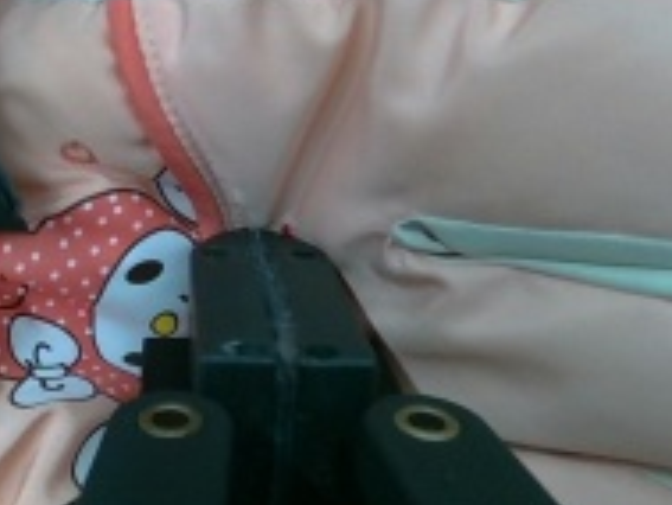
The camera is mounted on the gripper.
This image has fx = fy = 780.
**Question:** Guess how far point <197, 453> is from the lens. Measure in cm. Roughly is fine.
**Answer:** The distance from the camera to point <197, 453> is 6 centimeters.

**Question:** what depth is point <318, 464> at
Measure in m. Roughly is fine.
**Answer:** Seen from the camera, point <318, 464> lies at a depth of 0.08 meters.

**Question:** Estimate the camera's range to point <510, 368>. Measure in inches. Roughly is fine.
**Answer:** From where the picture was taken, point <510, 368> is about 4 inches away.

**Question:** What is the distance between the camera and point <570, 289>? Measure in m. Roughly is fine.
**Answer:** Looking through the camera, point <570, 289> is about 0.11 meters away.

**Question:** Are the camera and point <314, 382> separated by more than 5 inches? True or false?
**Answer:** False.

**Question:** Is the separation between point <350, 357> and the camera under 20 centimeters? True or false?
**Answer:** True.

